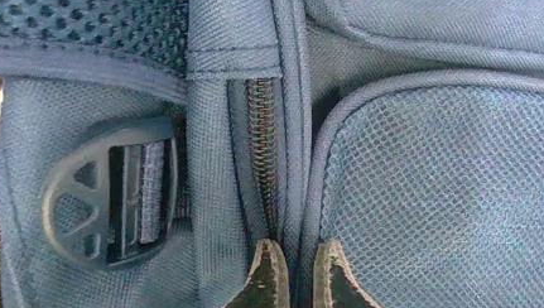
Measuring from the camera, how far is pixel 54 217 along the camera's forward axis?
0.12 m

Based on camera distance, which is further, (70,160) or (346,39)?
(346,39)

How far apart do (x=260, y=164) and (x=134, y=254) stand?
0.126 ft

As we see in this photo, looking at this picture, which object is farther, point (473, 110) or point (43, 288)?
point (473, 110)

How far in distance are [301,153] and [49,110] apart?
0.06 metres

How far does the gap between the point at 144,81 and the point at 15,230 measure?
0.143 ft

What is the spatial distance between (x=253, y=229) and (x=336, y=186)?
0.03 m

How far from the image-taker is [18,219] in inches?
4.80

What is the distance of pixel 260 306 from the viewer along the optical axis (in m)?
0.09

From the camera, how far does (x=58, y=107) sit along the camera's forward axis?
0.408 feet

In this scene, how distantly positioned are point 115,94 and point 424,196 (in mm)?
86

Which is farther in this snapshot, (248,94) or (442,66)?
(442,66)

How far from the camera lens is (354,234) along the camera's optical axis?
14.8cm

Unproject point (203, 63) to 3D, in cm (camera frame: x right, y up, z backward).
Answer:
(-1.6, 2.1, -13.2)

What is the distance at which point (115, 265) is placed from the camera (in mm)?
134

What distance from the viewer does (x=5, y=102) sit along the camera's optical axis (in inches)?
4.81

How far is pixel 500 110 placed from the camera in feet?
0.50

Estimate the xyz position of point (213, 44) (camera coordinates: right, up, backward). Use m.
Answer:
(-0.013, 0.025, -0.131)

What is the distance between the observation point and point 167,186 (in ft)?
0.46

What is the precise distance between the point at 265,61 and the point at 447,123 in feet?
0.18

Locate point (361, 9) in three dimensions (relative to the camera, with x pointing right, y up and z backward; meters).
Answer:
(0.025, 0.040, -0.152)
